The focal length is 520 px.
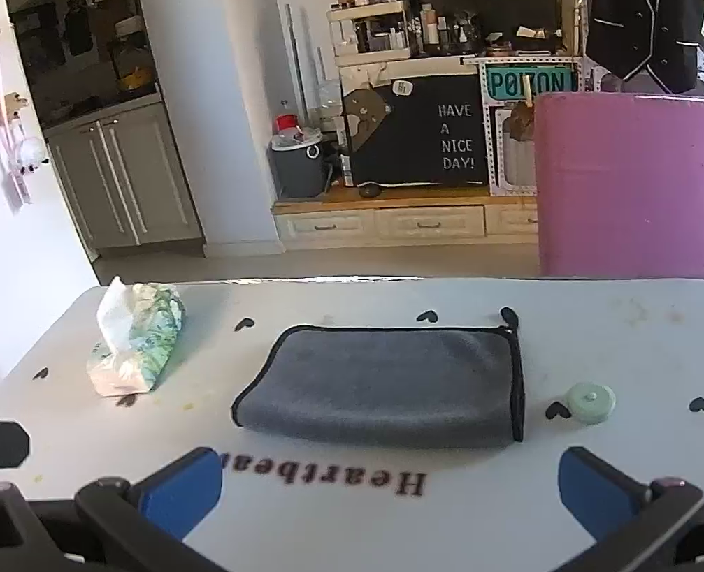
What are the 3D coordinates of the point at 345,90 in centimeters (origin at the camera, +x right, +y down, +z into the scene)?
(-3.8, -85.6, 216.6)

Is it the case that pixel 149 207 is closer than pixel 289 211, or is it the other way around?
pixel 289 211

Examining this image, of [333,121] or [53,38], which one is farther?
[53,38]

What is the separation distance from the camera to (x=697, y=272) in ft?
5.77

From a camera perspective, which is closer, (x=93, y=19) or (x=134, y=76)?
(x=134, y=76)

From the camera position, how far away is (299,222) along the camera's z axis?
97.49 inches

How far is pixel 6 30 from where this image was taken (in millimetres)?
1041

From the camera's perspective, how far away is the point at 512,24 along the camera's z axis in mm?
2084

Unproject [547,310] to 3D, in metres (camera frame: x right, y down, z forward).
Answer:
(0.248, 0.029, 0.630)

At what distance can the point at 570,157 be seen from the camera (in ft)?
5.63

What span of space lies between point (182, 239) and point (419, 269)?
1.36 meters

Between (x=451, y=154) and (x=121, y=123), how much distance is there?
5.484ft

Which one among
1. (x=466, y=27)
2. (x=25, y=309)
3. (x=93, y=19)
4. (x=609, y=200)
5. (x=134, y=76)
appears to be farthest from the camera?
(x=93, y=19)

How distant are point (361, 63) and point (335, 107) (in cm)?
49.3

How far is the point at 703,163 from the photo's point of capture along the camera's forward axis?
157.9 centimetres

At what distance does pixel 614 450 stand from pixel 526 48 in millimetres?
2035

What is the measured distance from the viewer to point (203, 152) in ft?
7.85

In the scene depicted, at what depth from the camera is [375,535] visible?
0.41 meters

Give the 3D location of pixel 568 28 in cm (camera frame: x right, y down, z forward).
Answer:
(89.7, -112.2, 189.5)

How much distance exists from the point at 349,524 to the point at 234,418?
17.8 cm

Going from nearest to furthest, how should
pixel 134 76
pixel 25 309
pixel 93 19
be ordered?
pixel 25 309
pixel 134 76
pixel 93 19

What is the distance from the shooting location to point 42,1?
238.2 cm

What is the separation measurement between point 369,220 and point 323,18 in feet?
3.54
